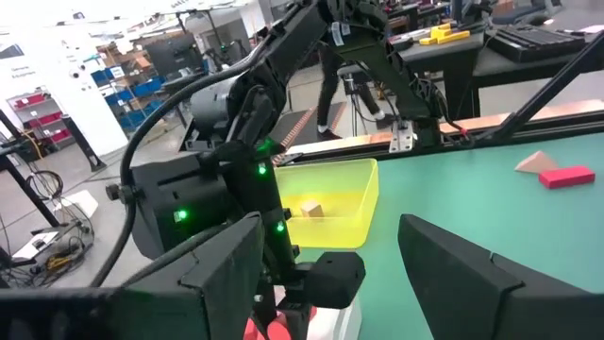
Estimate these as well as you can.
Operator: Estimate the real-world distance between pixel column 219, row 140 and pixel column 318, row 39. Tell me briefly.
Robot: Roughly 0.164 m in a straight line.
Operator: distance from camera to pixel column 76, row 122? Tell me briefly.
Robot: Looks like 4.726 m.
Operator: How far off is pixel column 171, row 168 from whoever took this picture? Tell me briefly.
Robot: Around 0.230 m.
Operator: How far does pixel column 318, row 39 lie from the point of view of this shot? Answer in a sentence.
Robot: Its depth is about 0.336 m.
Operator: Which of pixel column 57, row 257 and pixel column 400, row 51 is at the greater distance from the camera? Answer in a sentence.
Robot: The more distant is pixel column 57, row 257.
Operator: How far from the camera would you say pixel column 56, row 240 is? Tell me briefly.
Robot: 2.684 m from the camera.
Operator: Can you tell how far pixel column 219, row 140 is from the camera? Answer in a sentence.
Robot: The depth is 0.269 m.
